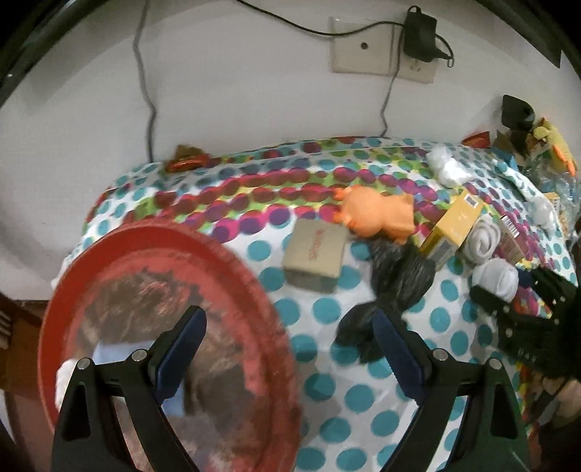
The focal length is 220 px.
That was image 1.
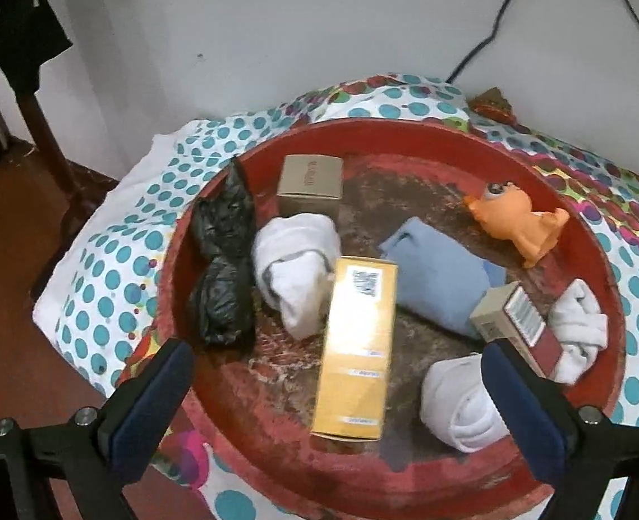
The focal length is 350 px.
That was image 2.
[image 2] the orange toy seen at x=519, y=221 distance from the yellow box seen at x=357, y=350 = 6.7 inches
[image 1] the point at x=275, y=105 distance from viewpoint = 10.5 inches
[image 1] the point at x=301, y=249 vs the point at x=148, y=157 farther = the point at x=148, y=157
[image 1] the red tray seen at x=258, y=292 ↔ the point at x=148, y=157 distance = 12.1 inches
